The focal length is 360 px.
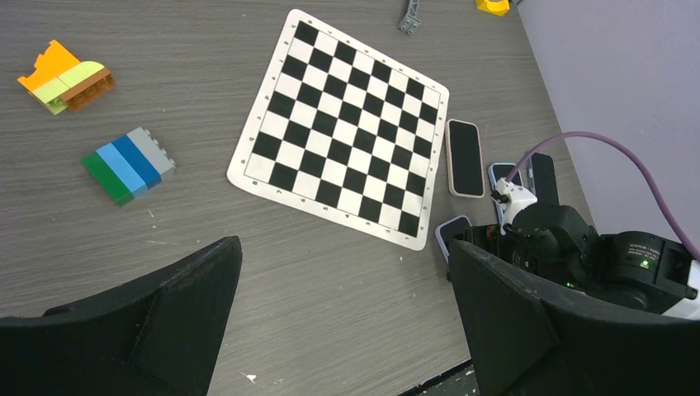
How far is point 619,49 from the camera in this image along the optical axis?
2.376 feet

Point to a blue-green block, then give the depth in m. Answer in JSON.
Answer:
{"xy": [128, 165], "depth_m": 0.426}

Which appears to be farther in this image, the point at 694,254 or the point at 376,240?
the point at 376,240

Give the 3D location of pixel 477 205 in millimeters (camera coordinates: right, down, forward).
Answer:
(241, 11, 673)

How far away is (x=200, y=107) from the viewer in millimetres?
509

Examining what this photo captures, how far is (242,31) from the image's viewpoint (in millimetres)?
564

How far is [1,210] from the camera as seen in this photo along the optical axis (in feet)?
1.293

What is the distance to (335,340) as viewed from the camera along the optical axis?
50.8 cm

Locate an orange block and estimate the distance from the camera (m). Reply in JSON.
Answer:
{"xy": [53, 63], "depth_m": 0.420}

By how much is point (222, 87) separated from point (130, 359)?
51.7 centimetres

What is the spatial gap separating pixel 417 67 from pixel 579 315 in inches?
27.22

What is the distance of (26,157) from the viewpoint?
0.415m

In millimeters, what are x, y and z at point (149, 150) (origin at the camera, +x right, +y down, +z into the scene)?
(-249, -60, 440)

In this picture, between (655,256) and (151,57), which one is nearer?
(655,256)

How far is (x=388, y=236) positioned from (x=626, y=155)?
0.565 meters

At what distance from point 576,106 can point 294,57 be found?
2.154 ft

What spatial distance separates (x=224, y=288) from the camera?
0.425 feet

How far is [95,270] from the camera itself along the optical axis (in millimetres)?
415

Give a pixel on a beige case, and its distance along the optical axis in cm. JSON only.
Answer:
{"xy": [464, 157], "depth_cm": 67.5}

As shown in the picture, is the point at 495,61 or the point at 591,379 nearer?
the point at 591,379
